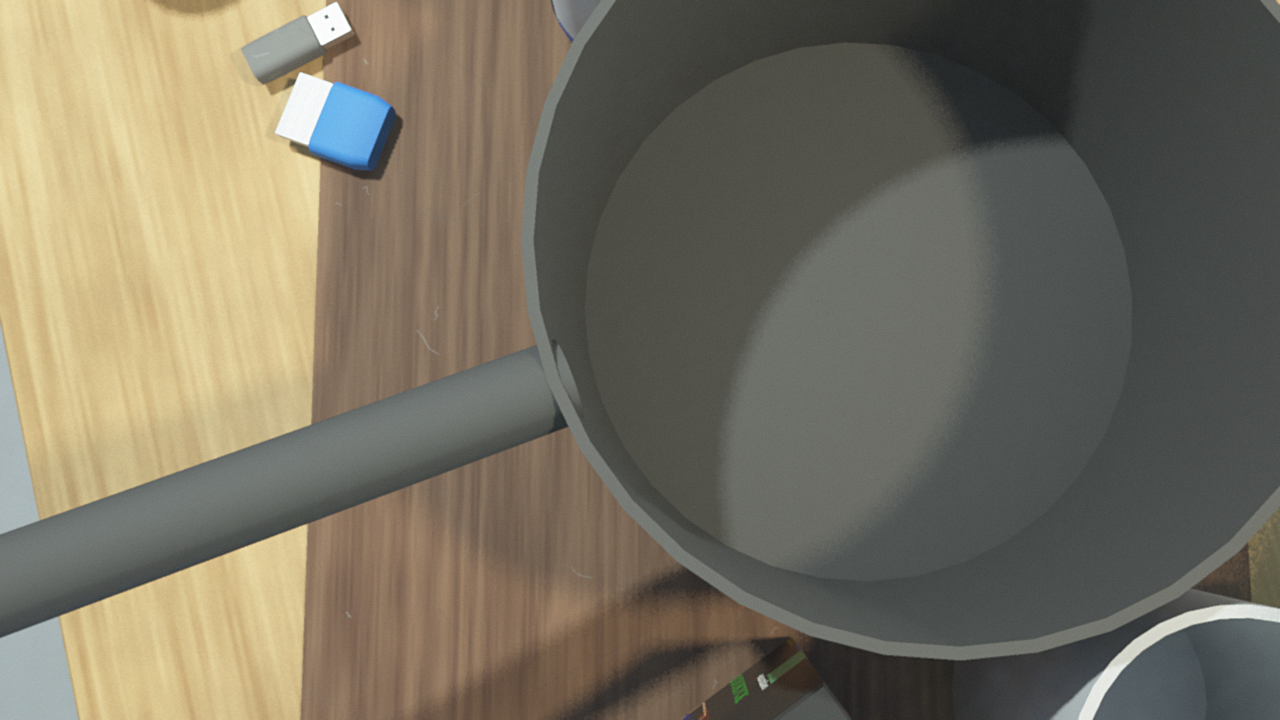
(1) Distance from the point at (1079, 129) to the plug at (296, 43)?
[A] 47 in
[B] 22 in
[C] 11 in
[D] 5 in
Solution: C
(2) Roughly how far is the pot at (849, 322) from the point at (248, 182) in the actual scene?
[A] 5 in
[B] 9 in
Solution: B
(3) How far away does the plug at (296, 43) sit from the point where this was shot?
[A] 14 in
[B] 7 in
[C] 30 in
Solution: A
(4) As seen in the photo, which lies farther from the camera: the point at (1111, 663) or the point at (1079, 129)?
[A] the point at (1079, 129)
[B] the point at (1111, 663)
Solution: A
(5) Distance from camera to the point at (876, 511): does it exceed 20 in?
[A] No
[B] Yes
Solution: A
(6) Please compare the point at (1255, 80) and the pot at (849, 322) and say which is nearer to the camera.
[A] the point at (1255, 80)
[B] the pot at (849, 322)
Solution: A
(7) What is the depth value of the point at (414, 492)?
[A] 4 in
[B] 14 in
[C] 7 in
Solution: B
